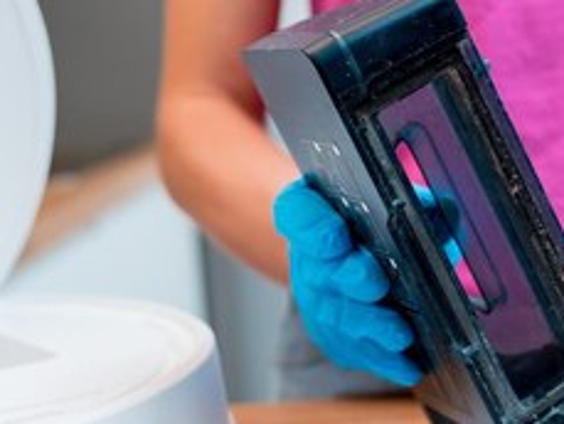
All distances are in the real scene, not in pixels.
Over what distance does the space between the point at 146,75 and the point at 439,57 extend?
1.17 metres

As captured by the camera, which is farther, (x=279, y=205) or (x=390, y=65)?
(x=279, y=205)

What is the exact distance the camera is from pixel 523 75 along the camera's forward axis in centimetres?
81

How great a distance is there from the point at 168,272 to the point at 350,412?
2.88 feet

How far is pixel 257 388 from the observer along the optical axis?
1.73 meters

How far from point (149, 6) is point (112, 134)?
0.55ft

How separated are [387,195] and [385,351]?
0.37 ft

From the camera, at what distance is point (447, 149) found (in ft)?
1.70

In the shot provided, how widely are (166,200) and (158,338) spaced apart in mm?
1025

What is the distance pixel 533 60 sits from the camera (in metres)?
0.81

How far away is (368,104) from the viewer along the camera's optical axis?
19.2 inches

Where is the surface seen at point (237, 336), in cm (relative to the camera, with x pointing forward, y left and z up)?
(180, 6, -16)

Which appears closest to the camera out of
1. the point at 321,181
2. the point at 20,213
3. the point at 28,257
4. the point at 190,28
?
the point at 321,181

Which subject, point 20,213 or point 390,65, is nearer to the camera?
point 390,65

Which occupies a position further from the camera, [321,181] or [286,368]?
[286,368]

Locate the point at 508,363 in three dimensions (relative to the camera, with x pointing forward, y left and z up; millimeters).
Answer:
(525, -90, -60)

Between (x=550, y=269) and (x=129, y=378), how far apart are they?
0.60ft

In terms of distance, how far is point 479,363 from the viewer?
0.51m

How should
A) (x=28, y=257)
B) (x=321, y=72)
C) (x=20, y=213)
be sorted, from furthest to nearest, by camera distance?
(x=28, y=257) → (x=20, y=213) → (x=321, y=72)

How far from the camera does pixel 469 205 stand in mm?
527

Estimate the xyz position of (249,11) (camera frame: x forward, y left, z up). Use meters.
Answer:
(0.88, 0.02, 0.13)

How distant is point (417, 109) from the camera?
51 centimetres

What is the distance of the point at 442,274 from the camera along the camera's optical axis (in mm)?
509
